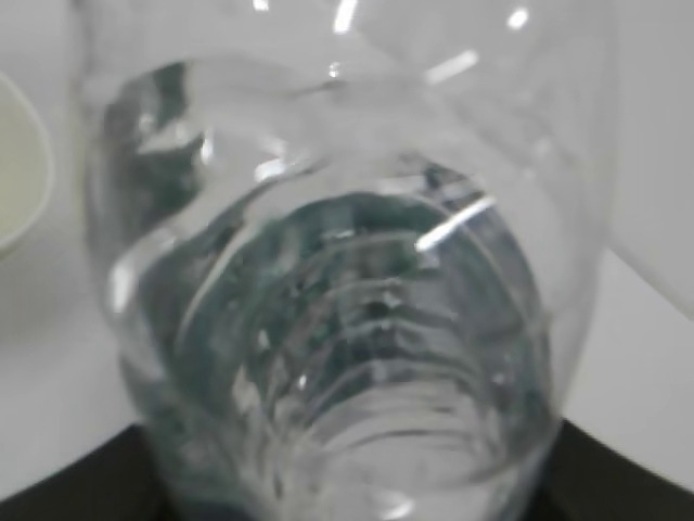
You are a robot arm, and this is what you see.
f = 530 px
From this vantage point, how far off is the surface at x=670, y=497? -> Depth: 2.4 in.
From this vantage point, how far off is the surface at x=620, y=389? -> Depth: 15.8 in.
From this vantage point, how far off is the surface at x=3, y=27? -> Depth: 12.2 in.
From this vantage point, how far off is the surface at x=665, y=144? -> Depth: 16.7 in.
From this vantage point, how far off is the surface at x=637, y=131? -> Depth: 16.9 in.
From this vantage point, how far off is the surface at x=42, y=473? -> Depth: 8.1 in.
